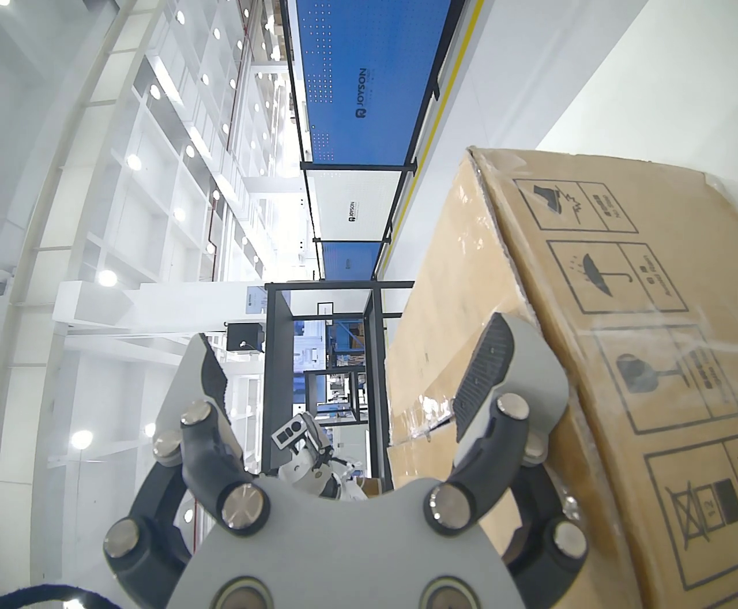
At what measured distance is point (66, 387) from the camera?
8.796ft

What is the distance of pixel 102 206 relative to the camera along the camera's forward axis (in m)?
3.081

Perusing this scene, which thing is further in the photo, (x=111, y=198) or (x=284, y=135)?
(x=284, y=135)

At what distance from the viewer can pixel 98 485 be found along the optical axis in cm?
294.1

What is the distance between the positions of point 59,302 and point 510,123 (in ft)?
12.285

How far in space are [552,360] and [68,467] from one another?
4245 millimetres

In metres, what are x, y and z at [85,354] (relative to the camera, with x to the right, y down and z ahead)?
(-3.004, 0.519, 2.914)

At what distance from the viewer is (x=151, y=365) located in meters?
3.871

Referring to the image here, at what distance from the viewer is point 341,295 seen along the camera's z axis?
11.785 feet

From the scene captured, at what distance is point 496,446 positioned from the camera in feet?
0.220

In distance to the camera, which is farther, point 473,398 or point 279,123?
point 279,123

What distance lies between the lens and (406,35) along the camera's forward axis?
1591 mm

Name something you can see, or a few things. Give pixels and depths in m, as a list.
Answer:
- box [606, 275]: 0.093 m

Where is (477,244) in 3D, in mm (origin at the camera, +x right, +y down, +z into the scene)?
(52, -27, 121)

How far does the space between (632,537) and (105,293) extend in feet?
12.404

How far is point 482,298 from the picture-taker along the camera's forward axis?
0.120 metres

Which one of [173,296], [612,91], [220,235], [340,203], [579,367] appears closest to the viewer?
[579,367]

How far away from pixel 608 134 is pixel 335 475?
20.48 inches
